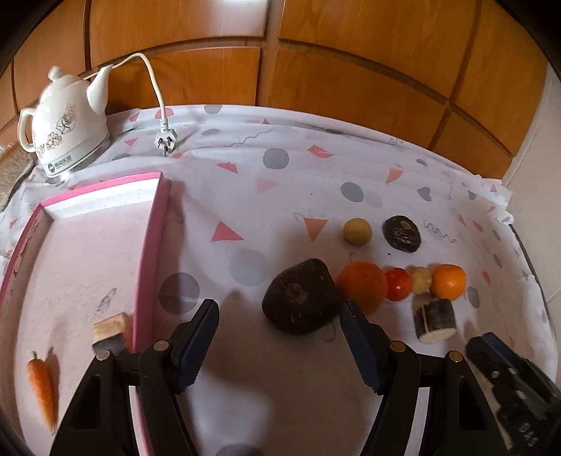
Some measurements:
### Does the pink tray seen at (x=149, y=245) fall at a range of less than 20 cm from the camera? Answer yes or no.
yes

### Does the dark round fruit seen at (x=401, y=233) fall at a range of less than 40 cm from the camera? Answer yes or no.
yes

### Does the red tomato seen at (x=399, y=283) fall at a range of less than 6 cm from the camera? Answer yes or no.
no

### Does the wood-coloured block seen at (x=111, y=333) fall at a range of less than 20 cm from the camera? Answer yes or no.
yes

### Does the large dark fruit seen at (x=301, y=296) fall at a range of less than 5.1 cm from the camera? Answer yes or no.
no

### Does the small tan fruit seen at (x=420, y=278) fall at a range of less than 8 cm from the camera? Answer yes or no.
no

